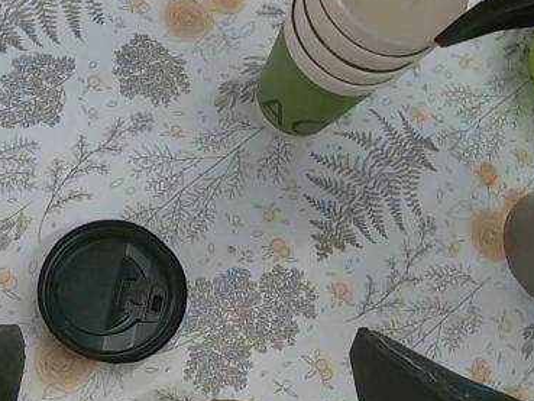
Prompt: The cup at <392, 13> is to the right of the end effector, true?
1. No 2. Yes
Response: 2. Yes

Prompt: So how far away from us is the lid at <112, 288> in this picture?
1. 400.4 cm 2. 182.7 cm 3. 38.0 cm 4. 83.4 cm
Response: 3. 38.0 cm

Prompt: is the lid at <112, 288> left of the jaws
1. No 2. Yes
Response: 2. Yes

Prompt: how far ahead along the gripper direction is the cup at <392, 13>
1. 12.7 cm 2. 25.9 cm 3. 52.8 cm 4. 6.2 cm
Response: 2. 25.9 cm

